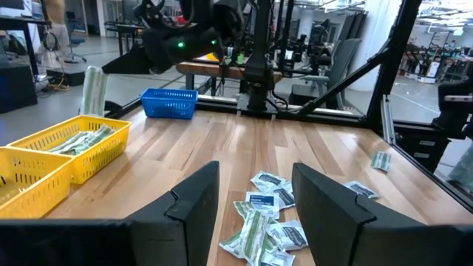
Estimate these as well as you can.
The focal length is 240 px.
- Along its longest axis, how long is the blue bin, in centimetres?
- Looks like 14.0cm.
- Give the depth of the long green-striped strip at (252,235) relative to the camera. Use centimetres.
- It's about 30.4cm away.
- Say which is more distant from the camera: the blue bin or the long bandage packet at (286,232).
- That would be the blue bin.
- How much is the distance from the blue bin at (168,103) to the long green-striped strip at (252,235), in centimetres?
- Best guess: 46.4cm.
